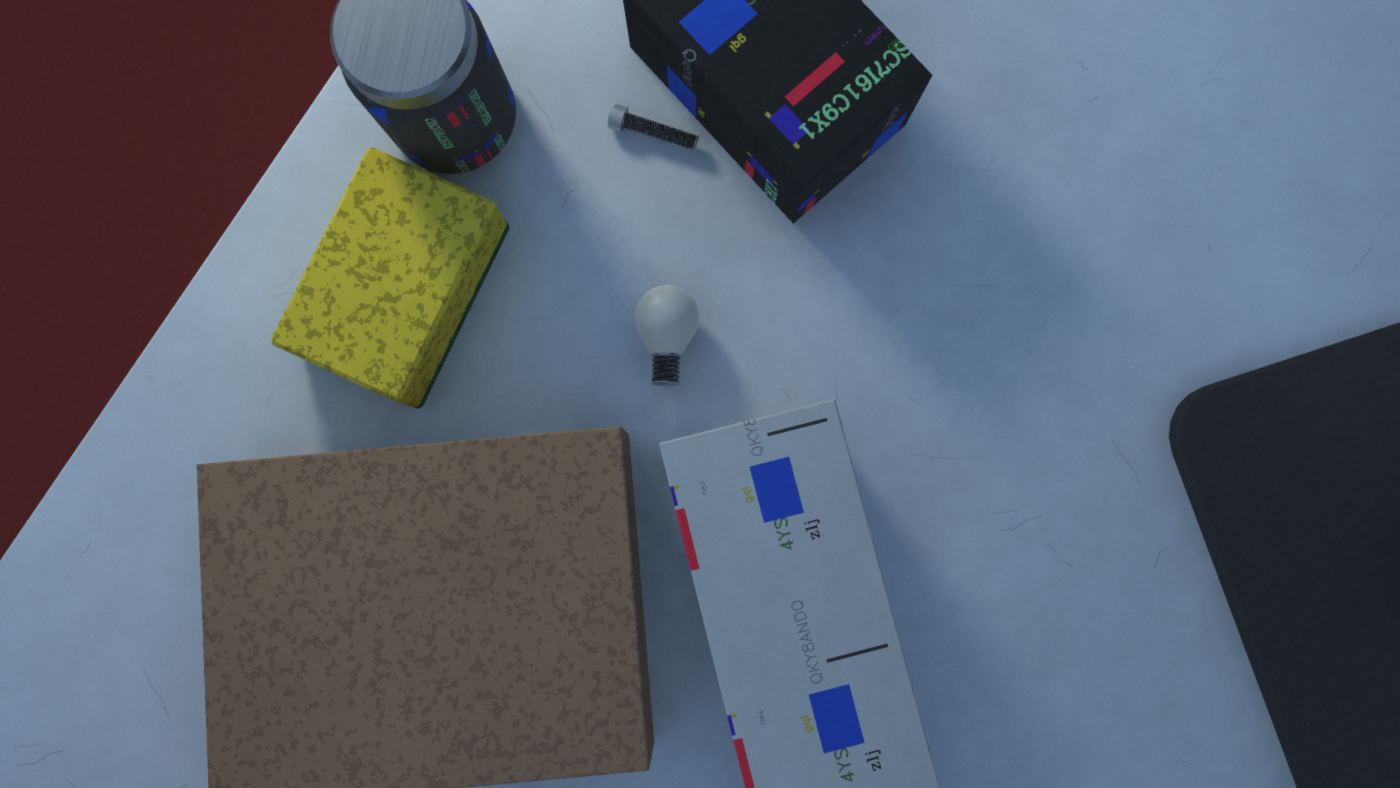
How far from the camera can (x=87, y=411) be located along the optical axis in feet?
4.164

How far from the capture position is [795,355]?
494 millimetres

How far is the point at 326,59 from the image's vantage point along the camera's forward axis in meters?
1.318

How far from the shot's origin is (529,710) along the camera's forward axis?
0.426m

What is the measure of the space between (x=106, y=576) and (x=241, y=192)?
0.935m

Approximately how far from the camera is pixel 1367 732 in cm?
46.5

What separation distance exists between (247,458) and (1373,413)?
0.533 meters

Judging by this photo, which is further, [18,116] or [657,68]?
[18,116]

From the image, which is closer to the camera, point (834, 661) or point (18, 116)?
point (834, 661)

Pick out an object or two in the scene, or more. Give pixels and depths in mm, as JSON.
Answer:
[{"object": "bulb", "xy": [666, 329], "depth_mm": 467}, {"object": "box", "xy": [424, 615], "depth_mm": 431}]

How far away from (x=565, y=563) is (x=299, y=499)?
0.383 feet

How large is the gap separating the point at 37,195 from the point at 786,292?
1209mm

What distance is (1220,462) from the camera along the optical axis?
18.82 inches

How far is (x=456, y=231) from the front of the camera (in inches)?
18.15

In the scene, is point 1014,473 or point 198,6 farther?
point 198,6

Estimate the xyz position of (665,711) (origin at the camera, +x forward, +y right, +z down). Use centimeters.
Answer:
(47.6, -1.6, 14.8)

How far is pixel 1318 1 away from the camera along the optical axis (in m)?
0.513

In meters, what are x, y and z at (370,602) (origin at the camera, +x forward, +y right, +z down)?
(0.431, -0.139, 0.088)
